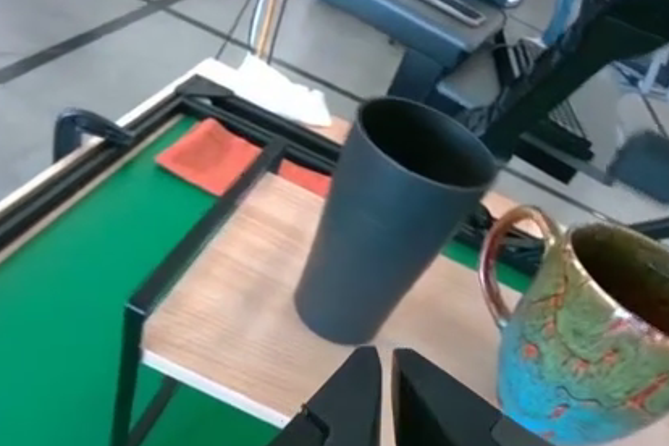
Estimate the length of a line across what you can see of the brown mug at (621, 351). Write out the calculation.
Real size ≈ 11.4 cm
Opposite edges: (604, 223), (632, 432)
Apparent size = √((632 - 604)² + (432 - 223)²) = 211 px
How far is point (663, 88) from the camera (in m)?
3.294
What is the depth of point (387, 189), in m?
0.237
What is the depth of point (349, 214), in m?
0.258
